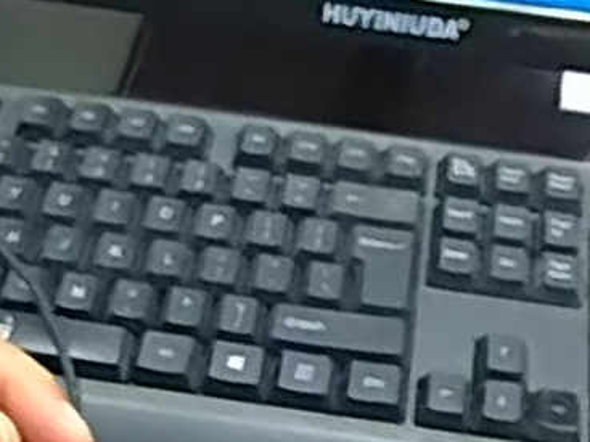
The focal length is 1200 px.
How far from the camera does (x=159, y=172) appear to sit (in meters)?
0.456

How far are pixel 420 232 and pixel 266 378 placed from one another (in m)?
0.084

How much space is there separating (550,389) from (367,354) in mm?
65

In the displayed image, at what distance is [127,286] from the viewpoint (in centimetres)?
42.5

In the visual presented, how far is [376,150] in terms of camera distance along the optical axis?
0.470 meters

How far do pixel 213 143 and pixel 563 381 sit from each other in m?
0.160

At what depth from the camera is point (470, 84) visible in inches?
23.36

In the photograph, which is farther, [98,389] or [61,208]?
[61,208]

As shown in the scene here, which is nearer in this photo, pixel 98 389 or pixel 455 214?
pixel 98 389

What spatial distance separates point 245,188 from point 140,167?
0.040m

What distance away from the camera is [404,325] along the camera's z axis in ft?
1.389

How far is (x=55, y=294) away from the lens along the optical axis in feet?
1.378

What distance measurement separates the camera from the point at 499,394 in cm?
40.9

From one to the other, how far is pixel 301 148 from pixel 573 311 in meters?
0.121

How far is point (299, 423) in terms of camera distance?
0.404 metres

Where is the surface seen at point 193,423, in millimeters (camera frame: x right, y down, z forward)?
(-34, 68, 402)

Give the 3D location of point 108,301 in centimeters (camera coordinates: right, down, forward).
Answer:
(-6.5, 2.8, 42.1)

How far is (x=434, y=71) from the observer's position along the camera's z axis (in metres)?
0.588

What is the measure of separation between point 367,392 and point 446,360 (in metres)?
0.031

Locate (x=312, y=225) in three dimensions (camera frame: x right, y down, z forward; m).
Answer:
(0.006, 0.002, 0.447)
